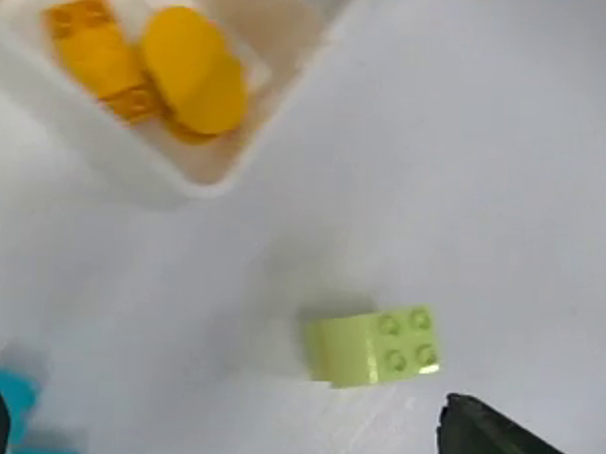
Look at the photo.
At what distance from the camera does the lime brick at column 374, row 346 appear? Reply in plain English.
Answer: Along the camera's viewing axis, the lime brick at column 374, row 346 is 0.34 m out.
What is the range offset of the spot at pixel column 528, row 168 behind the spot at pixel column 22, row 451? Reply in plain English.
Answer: From the camera, the spot at pixel column 528, row 168 is more distant than the spot at pixel column 22, row 451 by 0.17 m.
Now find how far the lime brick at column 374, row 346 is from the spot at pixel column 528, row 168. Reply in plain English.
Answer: The straight-line distance between the spot at pixel column 528, row 168 and the lime brick at column 374, row 346 is 0.20 m.
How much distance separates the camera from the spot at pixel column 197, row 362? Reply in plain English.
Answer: Looking through the camera, the spot at pixel column 197, row 362 is about 0.39 m away.
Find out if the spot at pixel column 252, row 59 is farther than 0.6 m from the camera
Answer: no
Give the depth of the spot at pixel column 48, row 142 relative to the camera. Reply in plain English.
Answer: The z-distance from the camera to the spot at pixel column 48, row 142 is 0.37 m.
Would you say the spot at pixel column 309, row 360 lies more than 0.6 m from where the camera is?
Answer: no
